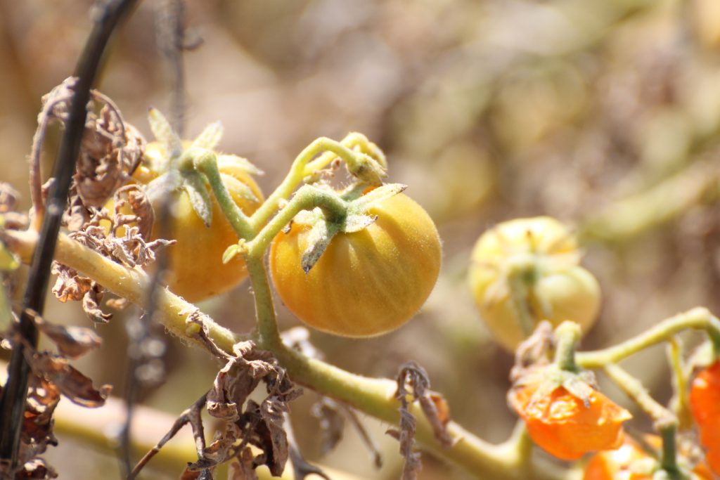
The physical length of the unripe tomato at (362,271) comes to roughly 2.2 cm.
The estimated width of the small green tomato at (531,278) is 2.4 cm.
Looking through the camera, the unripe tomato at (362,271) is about 17.1 cm away.
